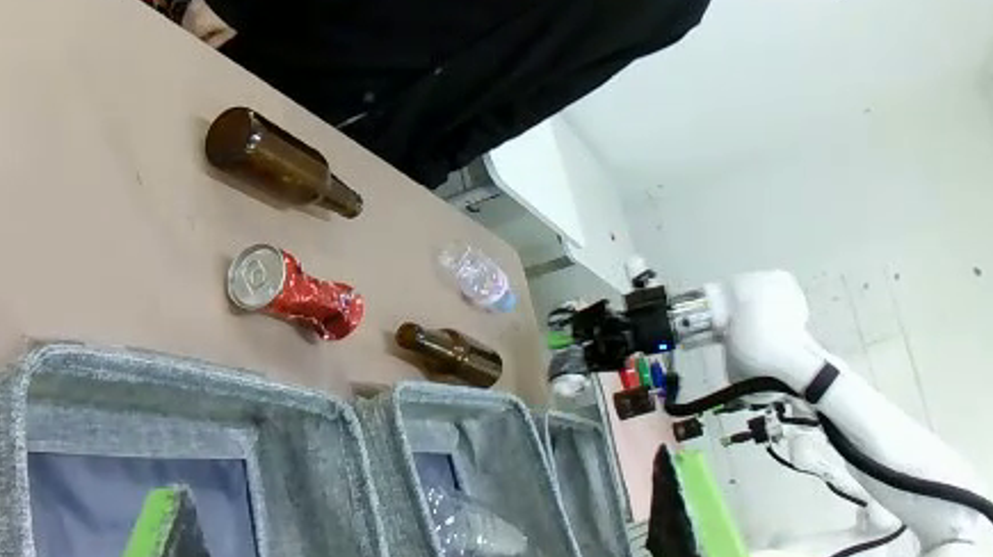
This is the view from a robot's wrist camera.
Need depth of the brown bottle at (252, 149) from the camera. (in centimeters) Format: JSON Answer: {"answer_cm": 64}
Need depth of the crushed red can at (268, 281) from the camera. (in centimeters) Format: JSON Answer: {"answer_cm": 61}
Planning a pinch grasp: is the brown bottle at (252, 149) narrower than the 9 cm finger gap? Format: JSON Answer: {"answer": true}
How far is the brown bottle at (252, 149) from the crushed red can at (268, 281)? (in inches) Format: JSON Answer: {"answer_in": 4}
